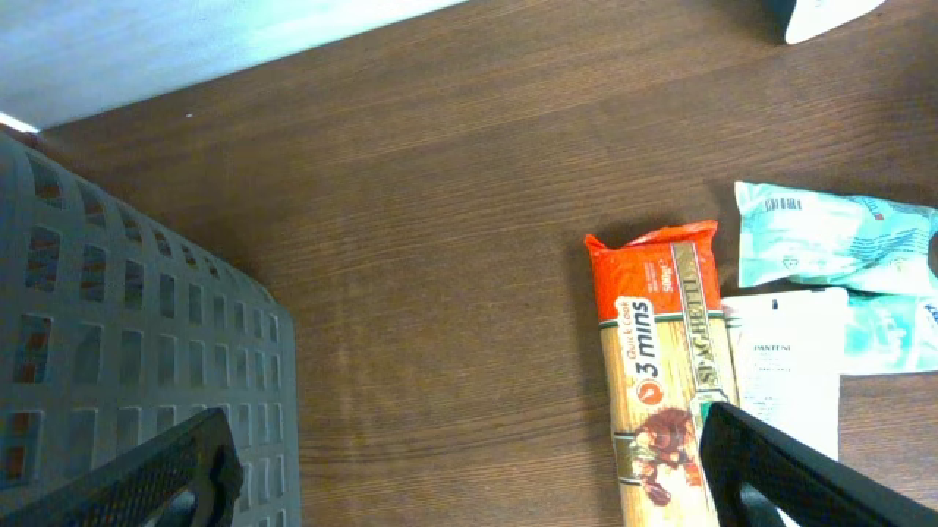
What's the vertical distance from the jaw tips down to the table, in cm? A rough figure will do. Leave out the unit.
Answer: 28
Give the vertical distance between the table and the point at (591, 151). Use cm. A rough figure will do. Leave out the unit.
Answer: 0
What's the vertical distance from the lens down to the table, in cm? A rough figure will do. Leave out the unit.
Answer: 38
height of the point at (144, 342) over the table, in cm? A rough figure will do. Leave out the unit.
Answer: 19
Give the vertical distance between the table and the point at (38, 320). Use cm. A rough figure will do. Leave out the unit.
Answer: 25
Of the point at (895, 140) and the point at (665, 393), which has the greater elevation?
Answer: point at (665, 393)
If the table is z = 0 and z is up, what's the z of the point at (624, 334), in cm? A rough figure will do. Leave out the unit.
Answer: 3
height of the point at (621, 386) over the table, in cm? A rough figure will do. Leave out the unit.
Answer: 3
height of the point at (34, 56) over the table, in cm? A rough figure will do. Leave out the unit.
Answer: 8
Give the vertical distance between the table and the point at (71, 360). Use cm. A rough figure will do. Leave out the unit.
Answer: 23
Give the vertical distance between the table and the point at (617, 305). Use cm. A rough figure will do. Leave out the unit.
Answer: 3
